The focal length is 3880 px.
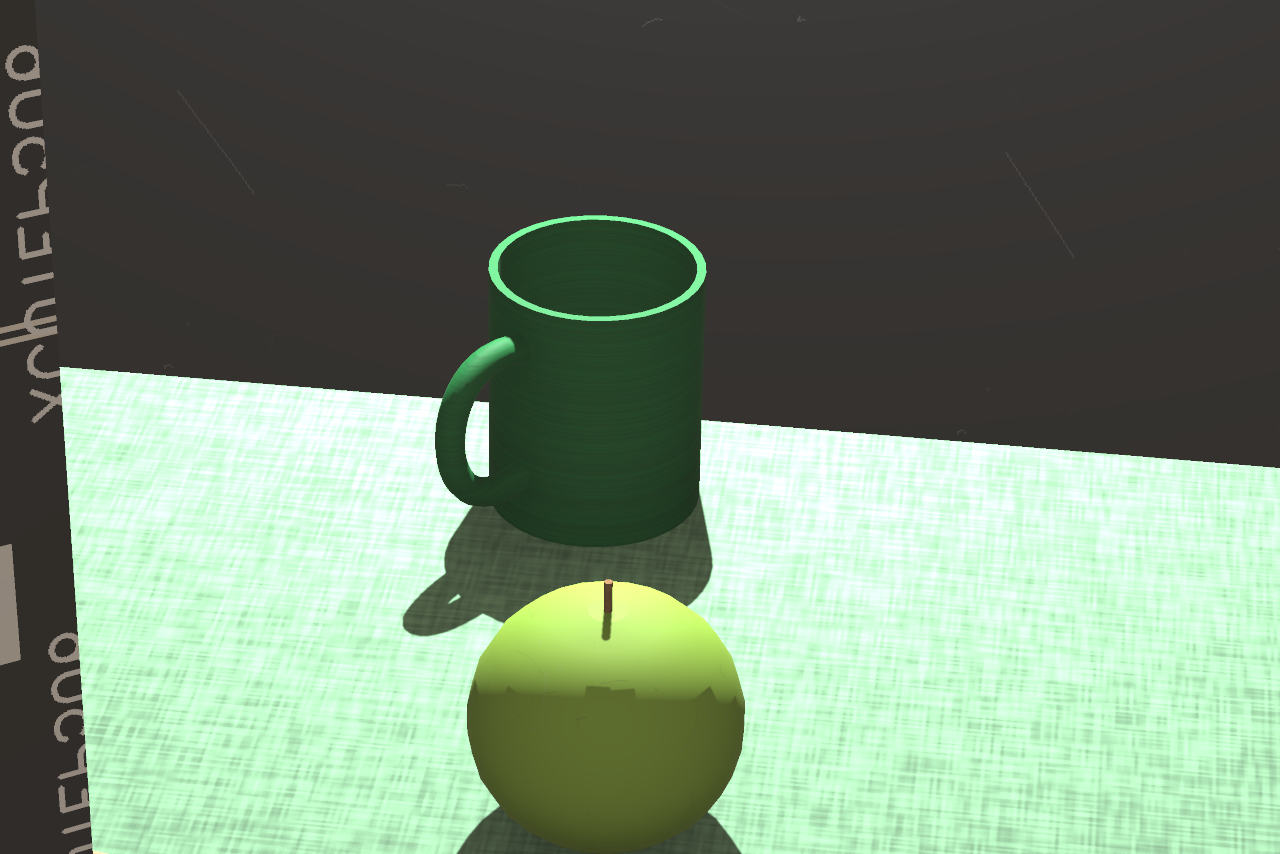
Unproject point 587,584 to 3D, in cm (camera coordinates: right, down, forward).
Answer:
(-1.6, 4.7, 114.8)

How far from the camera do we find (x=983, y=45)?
1.443m

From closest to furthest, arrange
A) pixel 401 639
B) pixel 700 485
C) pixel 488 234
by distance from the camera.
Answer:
pixel 401 639 < pixel 700 485 < pixel 488 234

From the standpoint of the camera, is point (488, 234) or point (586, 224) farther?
point (488, 234)

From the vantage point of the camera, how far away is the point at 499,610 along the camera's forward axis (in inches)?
49.73

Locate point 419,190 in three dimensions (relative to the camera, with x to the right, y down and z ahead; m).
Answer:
(-0.086, -0.092, 1.505)

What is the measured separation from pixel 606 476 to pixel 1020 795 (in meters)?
0.188

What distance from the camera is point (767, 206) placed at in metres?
1.489

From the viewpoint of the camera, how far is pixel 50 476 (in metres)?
1.029

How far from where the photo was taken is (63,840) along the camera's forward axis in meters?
1.089

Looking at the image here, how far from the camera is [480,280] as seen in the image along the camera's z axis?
1522mm

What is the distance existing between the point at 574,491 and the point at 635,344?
0.193ft

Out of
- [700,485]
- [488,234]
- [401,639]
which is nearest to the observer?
[401,639]

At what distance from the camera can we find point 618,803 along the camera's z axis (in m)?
1.114

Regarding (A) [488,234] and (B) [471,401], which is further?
(A) [488,234]

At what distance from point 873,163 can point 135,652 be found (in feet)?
1.260

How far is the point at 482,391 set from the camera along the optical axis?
1.549 m

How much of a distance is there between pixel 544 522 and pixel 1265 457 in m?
0.356

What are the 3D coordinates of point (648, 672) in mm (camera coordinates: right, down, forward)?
(2, 71, 1114)

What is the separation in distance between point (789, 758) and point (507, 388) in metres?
0.169

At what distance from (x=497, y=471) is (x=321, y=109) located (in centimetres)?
24.4

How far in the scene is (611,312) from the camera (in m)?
1.328
